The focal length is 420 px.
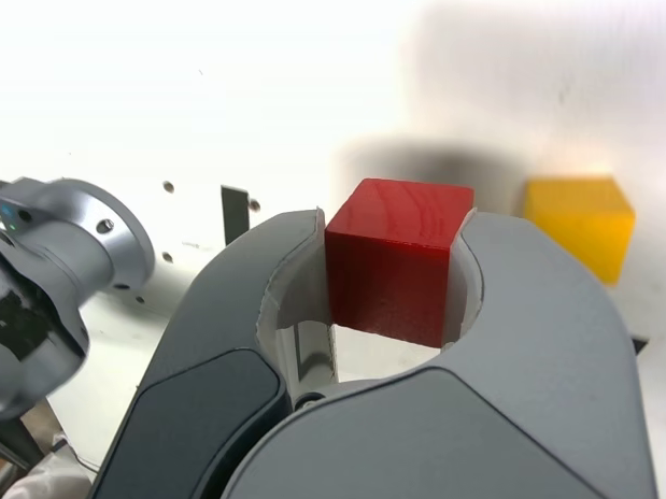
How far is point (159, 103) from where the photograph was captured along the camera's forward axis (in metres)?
0.26

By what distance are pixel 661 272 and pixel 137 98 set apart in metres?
0.33

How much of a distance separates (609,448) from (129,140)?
298mm

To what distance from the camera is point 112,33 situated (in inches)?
9.35

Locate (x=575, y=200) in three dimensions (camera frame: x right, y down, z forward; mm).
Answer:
(115, -23, 201)

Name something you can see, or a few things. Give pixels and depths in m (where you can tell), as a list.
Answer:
- red cube [398, 258]
- yellow cube [580, 222]: 0.191 m

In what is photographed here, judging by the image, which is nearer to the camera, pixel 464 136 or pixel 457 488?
pixel 457 488

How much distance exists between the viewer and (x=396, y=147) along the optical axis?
0.769ft

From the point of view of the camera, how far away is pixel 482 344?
6.7 centimetres

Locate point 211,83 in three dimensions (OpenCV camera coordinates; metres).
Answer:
(-0.070, -0.095, 0.240)

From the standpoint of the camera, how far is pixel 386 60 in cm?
21.0

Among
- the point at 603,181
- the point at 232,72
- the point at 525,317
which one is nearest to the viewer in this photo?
the point at 525,317

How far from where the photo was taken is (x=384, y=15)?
199 millimetres

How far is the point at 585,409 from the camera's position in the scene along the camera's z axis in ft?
0.19

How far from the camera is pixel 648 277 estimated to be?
24.0 centimetres

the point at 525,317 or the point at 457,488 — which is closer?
the point at 457,488

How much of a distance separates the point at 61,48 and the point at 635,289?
1.220ft

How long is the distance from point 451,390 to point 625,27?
19.6 cm
